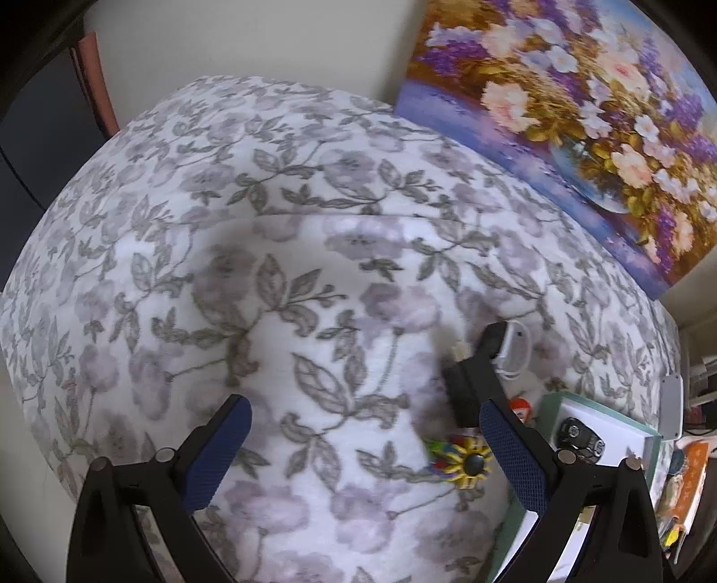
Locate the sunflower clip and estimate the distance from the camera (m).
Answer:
(467,459), 0.156 m

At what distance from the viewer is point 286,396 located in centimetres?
19.4

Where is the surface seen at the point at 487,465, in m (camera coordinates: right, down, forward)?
(0.106, 0.128, 0.193)

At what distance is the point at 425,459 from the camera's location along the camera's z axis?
7.50 inches

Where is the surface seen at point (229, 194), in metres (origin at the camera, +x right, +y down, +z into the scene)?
(-0.143, -0.129, 0.250)

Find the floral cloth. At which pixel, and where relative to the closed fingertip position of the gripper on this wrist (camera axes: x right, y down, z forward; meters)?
(277, 278), offset (-0.073, -0.066, 0.094)

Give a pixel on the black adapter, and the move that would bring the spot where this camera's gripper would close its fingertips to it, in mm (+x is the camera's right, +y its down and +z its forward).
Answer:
(461, 395), offset (73, 24, 58)

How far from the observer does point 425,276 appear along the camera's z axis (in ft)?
0.800

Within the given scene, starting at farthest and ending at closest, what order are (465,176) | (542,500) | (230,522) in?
1. (465,176)
2. (230,522)
3. (542,500)

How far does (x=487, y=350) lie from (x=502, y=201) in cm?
20.9

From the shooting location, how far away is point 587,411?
0.209m

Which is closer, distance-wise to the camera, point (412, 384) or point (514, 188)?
point (412, 384)

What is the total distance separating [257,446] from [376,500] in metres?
0.098

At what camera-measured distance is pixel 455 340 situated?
0.746ft

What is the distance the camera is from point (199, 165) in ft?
0.860

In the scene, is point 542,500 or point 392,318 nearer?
point 542,500

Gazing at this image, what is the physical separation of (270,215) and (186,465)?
0.221 m

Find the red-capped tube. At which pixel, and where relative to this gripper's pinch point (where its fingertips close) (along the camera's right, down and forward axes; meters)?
(522, 407), offset (0.135, 0.043, 0.065)

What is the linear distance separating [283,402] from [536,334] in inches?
9.51

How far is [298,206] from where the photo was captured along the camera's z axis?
0.253 m

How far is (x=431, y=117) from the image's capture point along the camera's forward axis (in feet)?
1.048
